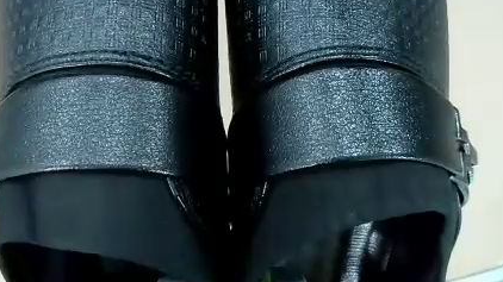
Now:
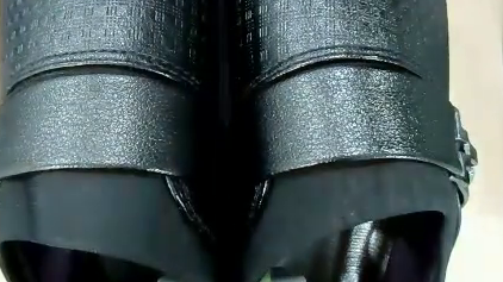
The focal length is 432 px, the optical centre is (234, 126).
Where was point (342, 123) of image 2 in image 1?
moved
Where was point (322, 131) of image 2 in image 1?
moved
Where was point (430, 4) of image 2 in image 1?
on the gripper
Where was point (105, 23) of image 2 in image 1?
moved
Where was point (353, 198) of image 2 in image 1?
moved
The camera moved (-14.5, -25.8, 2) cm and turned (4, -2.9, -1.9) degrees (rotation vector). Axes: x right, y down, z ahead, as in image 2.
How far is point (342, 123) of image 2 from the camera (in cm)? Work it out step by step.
In image 1: it moved, so can't triangulate
Depth by eye ≈ 10.3 cm
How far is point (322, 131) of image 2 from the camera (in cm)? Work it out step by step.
In image 1: it moved, so can't triangulate
Depth by eye ≈ 10.4 cm
